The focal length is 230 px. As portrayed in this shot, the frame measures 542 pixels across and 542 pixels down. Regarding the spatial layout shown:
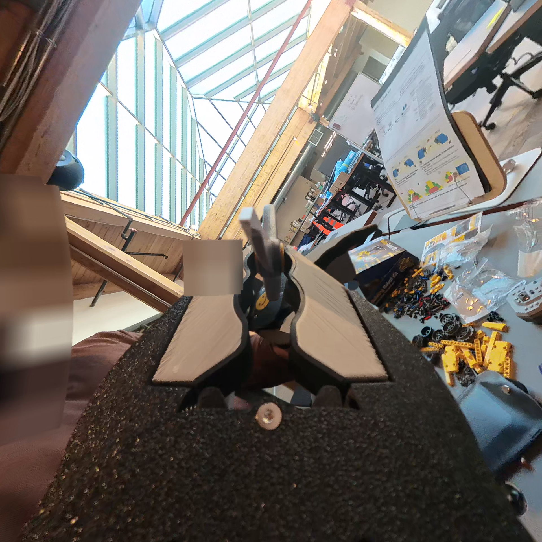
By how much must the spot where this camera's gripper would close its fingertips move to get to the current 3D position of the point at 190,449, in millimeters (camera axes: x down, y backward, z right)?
(50, 107, -16)

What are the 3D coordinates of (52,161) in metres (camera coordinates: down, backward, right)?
(-0.801, -1.662, -1.593)

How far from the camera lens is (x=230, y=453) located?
4.6cm

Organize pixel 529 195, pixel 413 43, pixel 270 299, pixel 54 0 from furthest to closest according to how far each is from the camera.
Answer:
pixel 54 0
pixel 413 43
pixel 529 195
pixel 270 299

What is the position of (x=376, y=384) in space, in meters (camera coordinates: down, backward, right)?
(0.031, -0.063, 0.029)

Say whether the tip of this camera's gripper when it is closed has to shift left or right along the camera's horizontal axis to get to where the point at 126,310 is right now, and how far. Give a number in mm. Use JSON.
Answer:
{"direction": "left", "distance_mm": 2267}

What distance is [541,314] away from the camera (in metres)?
0.36

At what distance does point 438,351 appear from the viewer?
0.51 meters

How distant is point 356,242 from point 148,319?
4109 millimetres

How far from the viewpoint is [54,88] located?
146.7 cm

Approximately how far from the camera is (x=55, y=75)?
57.46 inches

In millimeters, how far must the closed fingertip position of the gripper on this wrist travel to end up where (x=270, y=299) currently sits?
39

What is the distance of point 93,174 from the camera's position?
12.348ft

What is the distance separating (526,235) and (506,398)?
0.27 metres

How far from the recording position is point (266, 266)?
0.425 ft

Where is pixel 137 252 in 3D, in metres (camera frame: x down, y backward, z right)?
(-0.353, -4.275, -2.513)

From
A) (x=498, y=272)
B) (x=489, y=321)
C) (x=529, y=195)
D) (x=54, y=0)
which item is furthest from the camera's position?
(x=54, y=0)

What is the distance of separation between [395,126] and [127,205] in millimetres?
5110

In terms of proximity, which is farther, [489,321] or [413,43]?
[413,43]

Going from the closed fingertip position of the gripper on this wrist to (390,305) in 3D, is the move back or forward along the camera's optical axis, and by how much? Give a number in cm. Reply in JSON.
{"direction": "forward", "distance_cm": 64.1}

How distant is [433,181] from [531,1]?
1371mm

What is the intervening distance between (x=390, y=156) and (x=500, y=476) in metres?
0.84

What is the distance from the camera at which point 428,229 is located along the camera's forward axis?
0.85m

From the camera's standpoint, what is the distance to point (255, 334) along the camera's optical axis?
0.43 meters

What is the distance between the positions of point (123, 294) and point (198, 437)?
4674mm

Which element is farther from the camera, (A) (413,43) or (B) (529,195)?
(A) (413,43)

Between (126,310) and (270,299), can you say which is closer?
(270,299)
